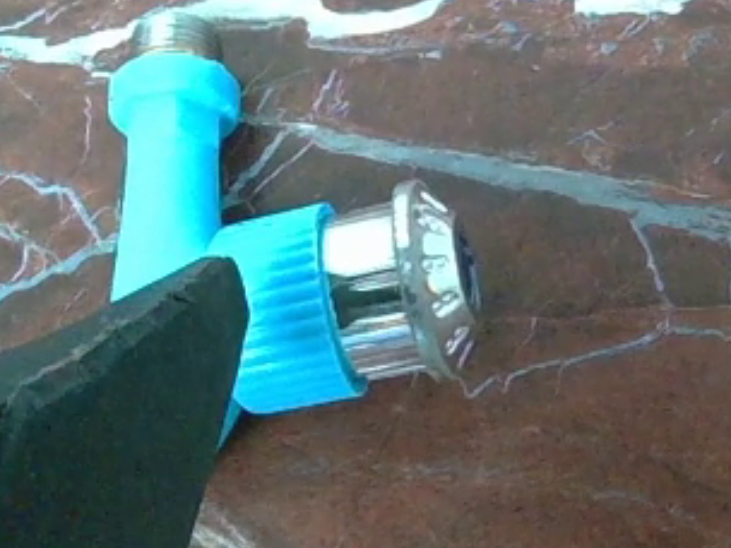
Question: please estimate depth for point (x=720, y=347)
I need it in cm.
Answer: 18.6 centimeters

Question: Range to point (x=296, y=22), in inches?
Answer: 9.1 inches

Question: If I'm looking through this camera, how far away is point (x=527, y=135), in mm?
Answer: 210 millimeters

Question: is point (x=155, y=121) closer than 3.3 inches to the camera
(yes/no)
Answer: no

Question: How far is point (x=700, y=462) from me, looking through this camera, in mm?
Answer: 180 millimeters

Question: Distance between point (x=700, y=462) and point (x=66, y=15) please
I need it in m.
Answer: 0.185 meters

